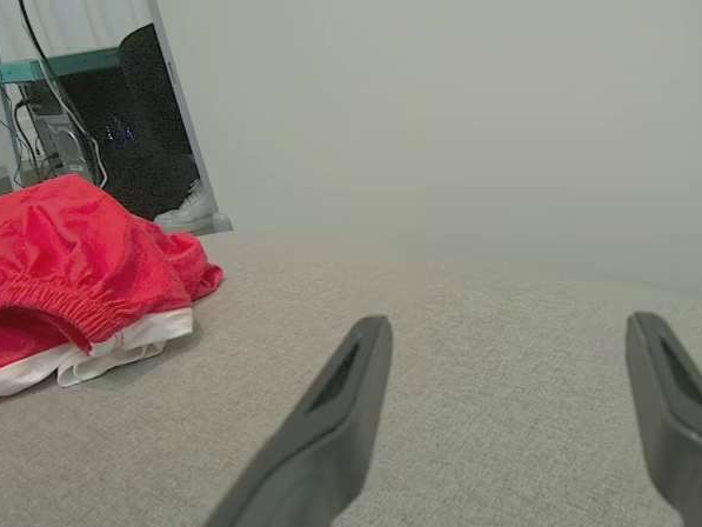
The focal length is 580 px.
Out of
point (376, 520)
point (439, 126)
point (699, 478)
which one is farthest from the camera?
point (439, 126)

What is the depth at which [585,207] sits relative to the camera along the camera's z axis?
2.159 ft

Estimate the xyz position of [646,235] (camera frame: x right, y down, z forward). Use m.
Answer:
(0.338, -0.030, 0.620)

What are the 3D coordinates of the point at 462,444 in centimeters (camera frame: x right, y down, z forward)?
(5.3, 8.7, 27.9)

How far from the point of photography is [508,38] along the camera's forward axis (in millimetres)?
637

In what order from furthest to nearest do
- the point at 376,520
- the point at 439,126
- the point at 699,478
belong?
the point at 439,126, the point at 376,520, the point at 699,478

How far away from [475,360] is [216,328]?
20.3cm

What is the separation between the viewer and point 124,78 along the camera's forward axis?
1564 mm

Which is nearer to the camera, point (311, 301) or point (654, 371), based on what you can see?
point (654, 371)

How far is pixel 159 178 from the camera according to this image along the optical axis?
1697mm

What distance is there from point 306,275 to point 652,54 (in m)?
0.409

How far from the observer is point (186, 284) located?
0.483 meters

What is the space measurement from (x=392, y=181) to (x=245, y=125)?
0.935ft

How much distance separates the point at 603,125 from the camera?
1.975ft

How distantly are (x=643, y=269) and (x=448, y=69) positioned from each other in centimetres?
34.4

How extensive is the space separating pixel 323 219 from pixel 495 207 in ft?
1.038

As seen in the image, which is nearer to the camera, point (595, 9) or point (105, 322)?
point (105, 322)

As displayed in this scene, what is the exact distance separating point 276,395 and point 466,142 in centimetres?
47.8

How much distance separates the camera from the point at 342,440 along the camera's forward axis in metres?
0.091

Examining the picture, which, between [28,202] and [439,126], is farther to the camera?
[439,126]

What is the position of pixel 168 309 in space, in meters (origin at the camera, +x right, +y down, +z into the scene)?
(-0.116, 0.030, 0.424)

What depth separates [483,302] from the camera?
0.417m

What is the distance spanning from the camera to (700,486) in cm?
6.7
